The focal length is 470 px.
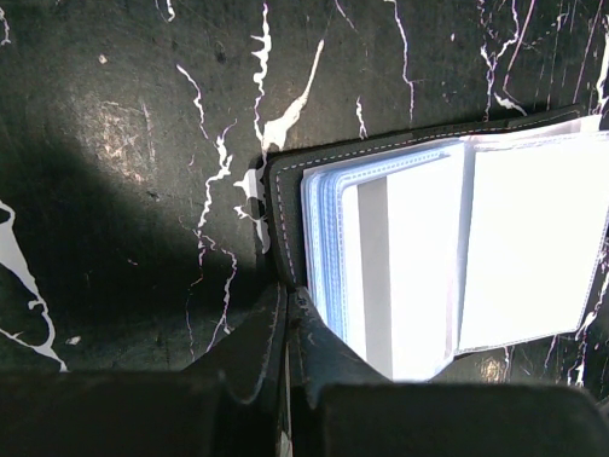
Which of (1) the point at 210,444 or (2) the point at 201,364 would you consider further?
(2) the point at 201,364

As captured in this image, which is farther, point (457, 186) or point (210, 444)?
point (457, 186)

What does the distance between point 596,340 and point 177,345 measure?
27.7cm

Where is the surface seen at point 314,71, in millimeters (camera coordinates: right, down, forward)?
(3, -46, 139)

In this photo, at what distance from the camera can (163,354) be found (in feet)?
0.443

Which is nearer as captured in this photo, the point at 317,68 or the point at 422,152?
the point at 317,68

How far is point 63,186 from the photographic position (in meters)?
0.110

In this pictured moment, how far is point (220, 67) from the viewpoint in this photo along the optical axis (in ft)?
0.404

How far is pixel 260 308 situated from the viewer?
4.70 inches

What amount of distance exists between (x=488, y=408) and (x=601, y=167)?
19.4 cm

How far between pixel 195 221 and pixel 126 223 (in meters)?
0.019

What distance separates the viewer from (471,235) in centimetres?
18.0

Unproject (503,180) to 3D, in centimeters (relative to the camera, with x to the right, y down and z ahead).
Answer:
(7.4, -1.8, 17.7)

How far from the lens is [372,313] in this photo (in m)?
0.163

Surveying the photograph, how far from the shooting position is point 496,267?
0.191 metres

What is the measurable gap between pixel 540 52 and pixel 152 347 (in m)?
0.186

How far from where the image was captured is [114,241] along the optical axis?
11.9cm

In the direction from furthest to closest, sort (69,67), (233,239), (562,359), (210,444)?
(562,359)
(233,239)
(69,67)
(210,444)

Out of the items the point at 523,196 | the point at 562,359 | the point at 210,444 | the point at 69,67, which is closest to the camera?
the point at 210,444

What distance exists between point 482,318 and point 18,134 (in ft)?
0.585

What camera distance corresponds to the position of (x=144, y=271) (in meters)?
0.125

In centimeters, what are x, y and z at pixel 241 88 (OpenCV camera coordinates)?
(-1.7, -3.8, 12.8)

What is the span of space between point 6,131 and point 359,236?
100 millimetres
